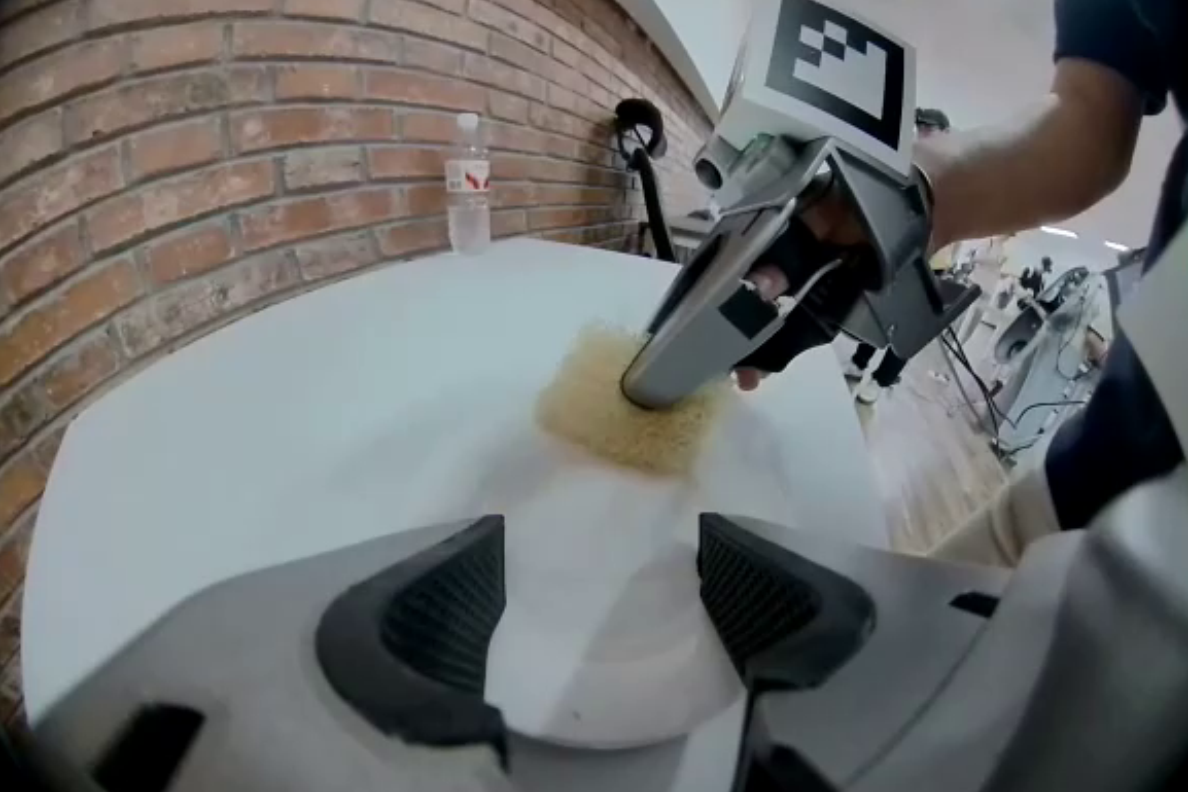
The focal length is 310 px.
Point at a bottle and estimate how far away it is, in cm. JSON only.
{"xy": [470, 163], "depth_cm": 41.1}
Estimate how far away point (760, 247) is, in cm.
10.0
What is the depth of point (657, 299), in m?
0.36
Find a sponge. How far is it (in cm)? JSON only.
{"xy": [585, 408], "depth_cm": 15.5}
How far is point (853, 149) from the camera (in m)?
0.07
